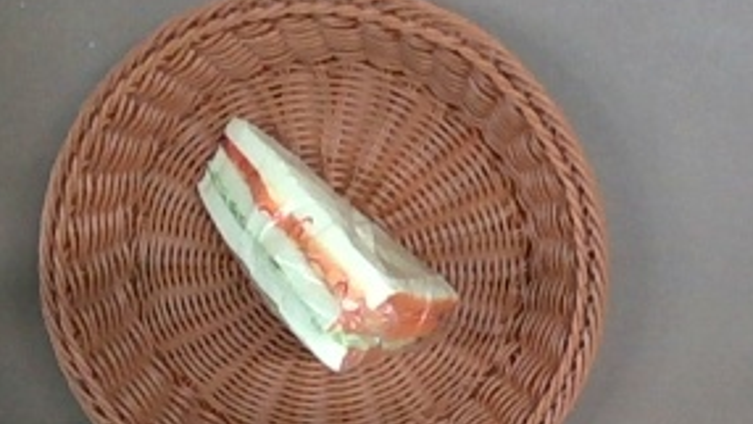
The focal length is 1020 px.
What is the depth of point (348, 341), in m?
0.492
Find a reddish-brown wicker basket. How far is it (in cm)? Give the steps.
Pixel: (422, 119)
Edge pixels: (43, 262), (606, 262)
Size in the image = 606 - 43 = 563 px
Actual size ≈ 29.0 cm
Depth = focal length · actual size / size in the image = 1020 · 29.0 / 563 = 52.5 cm
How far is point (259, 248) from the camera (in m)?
0.502
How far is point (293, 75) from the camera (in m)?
0.541
